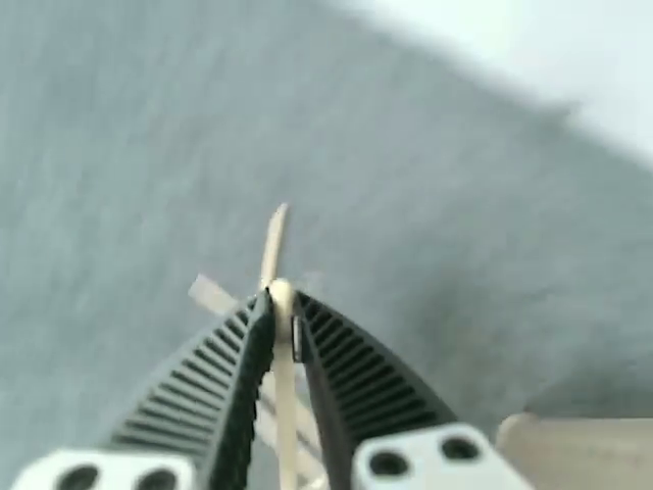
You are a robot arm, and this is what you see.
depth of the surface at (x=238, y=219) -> around 30.5 cm
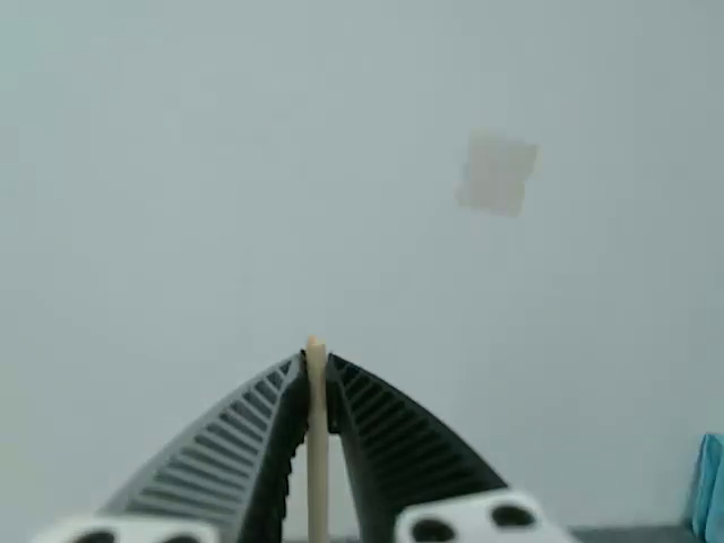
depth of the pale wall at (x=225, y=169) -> around 33.9 cm
